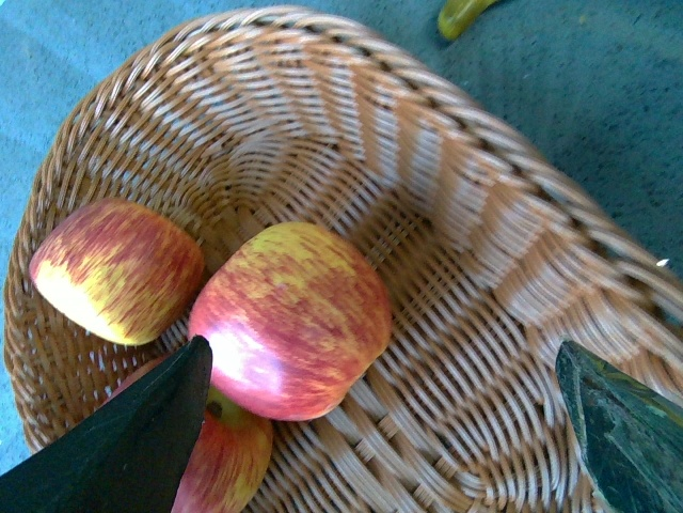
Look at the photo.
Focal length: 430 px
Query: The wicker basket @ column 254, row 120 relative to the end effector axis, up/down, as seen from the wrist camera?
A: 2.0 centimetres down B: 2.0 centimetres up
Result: B: 2.0 centimetres up
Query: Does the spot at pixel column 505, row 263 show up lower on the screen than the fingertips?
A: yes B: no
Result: B: no
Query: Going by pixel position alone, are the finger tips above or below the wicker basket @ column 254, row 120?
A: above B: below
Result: B: below
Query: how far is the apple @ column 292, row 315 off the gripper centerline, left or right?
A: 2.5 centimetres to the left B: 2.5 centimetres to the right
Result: A: 2.5 centimetres to the left
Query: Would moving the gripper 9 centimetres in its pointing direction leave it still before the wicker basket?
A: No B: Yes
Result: B: Yes
